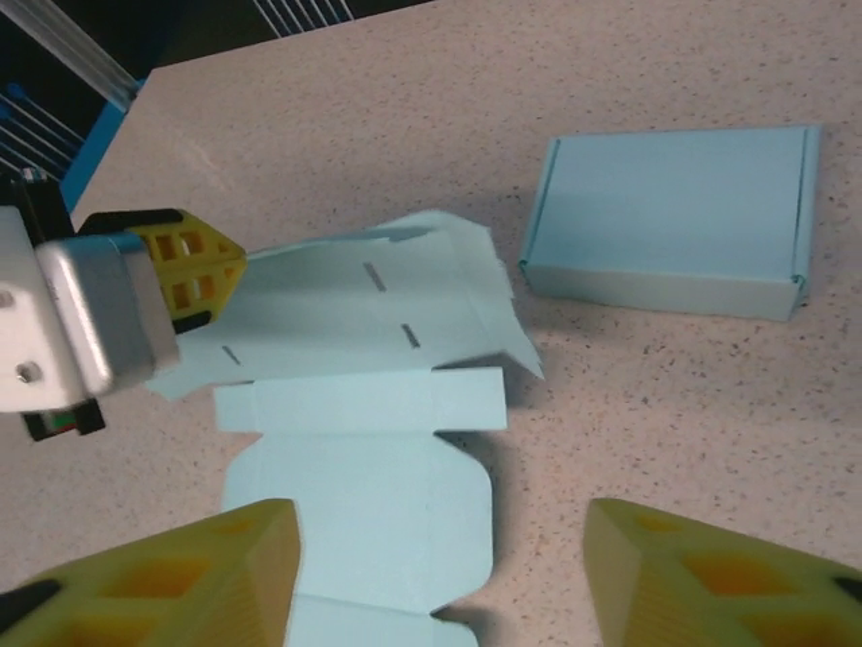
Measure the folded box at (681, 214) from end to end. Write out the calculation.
Real size ≈ 15.2 cm
Opposite edges: (535, 203), (812, 224)
Size in pixels = √((812 - 535)² + (224 - 203)²) = 278 px
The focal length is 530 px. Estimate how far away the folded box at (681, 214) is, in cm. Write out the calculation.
Distance = focal length · real size / size in pixels = 530 · 15.2 / 278 = 29.0 cm
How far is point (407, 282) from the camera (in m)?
0.27
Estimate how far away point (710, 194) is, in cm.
29.9
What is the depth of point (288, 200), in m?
0.51
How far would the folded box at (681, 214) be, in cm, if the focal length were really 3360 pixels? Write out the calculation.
Distance = focal length · real size / size in pixels = 3360 · 15.2 / 278 = 183.7 cm
